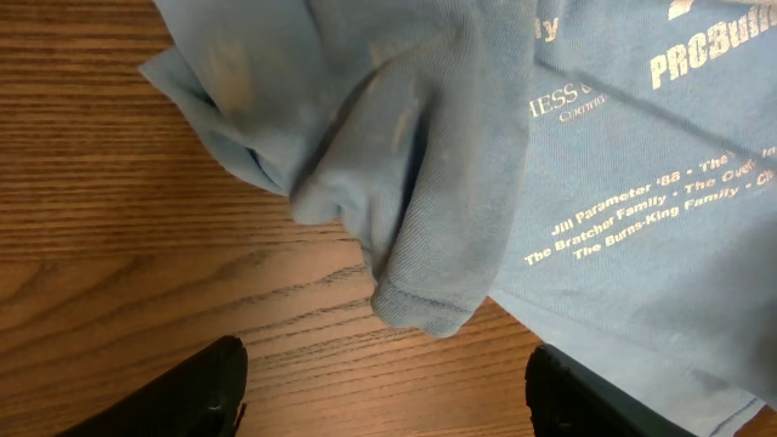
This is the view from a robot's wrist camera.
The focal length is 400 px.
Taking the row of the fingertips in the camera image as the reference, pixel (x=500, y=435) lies below it.
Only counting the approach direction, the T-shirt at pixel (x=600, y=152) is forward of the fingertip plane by 80 millimeters.
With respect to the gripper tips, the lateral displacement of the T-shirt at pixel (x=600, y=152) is 83 millimeters right.
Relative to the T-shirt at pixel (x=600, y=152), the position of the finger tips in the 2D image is lower.
